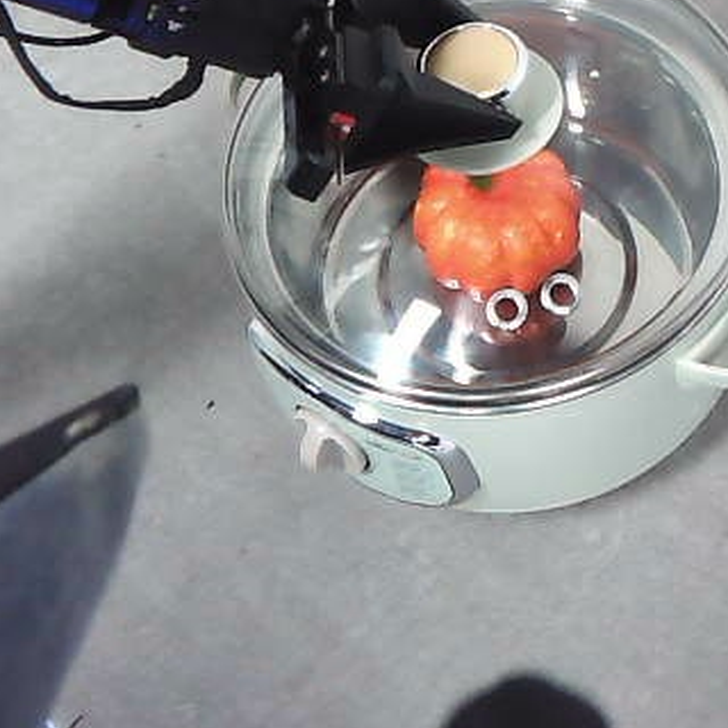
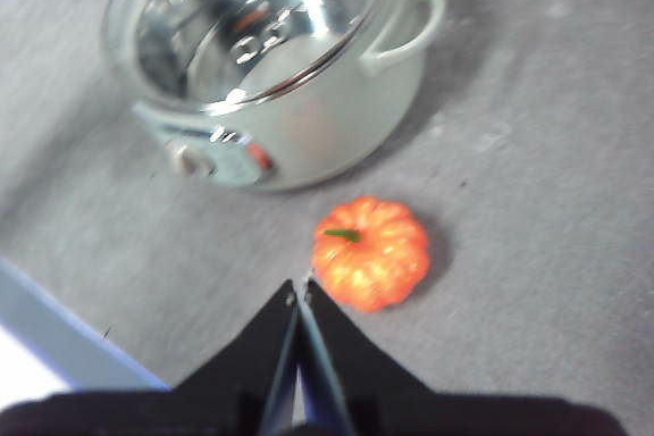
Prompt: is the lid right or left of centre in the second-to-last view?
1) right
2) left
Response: 1

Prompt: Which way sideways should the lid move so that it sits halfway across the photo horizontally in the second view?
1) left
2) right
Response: 2

